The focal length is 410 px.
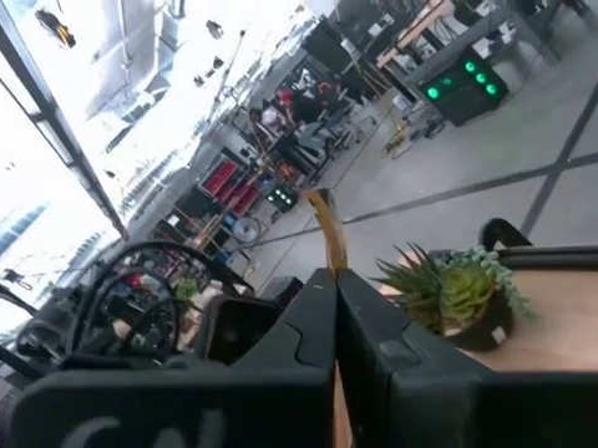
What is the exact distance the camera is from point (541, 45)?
11.281 ft

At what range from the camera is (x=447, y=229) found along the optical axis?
8.971ft

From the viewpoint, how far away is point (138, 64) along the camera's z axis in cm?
422.8

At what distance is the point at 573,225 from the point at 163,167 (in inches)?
154.70

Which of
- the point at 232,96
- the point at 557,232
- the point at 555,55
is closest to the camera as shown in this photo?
the point at 557,232

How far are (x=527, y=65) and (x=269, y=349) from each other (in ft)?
13.934

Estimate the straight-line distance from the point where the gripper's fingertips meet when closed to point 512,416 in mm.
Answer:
74

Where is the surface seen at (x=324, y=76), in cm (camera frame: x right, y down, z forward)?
(30.3, -175.3, 483.7)

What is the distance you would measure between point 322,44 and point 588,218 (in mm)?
3710

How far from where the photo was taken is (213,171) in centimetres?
469.6

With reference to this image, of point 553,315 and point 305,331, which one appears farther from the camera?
point 553,315

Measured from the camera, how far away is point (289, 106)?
484.0 cm

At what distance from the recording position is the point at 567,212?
1.941 metres

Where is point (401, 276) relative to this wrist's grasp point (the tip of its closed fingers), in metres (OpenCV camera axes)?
(0.115, 0.046, 0.393)

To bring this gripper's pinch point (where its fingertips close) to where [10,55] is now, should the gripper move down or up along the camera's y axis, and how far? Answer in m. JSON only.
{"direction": "up", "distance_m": 1.128}

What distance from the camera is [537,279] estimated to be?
481 mm

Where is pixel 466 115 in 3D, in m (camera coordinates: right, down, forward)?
(1.507, -0.981, 3.642)

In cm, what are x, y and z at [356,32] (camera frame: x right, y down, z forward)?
(61.6, -203.3, 431.6)

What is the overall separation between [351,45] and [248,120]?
1418 mm

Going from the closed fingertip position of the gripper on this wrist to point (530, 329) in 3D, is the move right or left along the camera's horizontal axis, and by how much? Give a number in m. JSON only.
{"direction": "right", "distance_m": 0.241}

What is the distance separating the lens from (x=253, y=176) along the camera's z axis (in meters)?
4.836

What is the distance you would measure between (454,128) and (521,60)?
818 millimetres

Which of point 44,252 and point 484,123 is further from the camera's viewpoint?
point 44,252

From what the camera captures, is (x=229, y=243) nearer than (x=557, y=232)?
No

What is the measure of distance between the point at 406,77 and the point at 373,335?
4279 millimetres

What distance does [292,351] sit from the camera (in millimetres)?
63

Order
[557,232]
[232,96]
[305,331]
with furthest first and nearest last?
[232,96], [557,232], [305,331]
